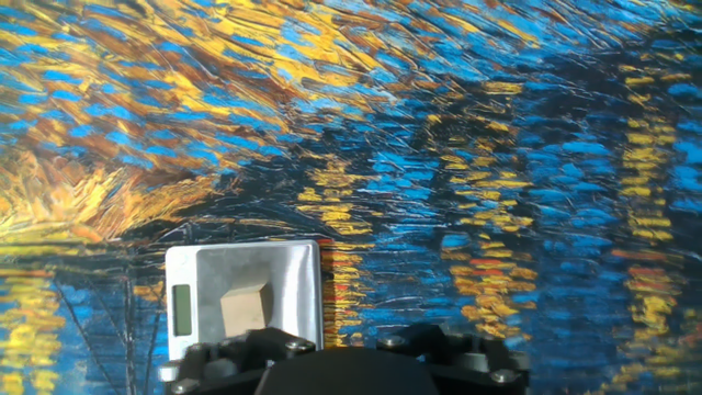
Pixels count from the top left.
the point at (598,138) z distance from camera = 41.9 cm
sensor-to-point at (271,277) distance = 40.2 cm
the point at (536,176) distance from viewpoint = 41.7 cm
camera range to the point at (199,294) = 40.1 cm
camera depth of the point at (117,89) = 40.8 cm
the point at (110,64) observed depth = 40.8 cm
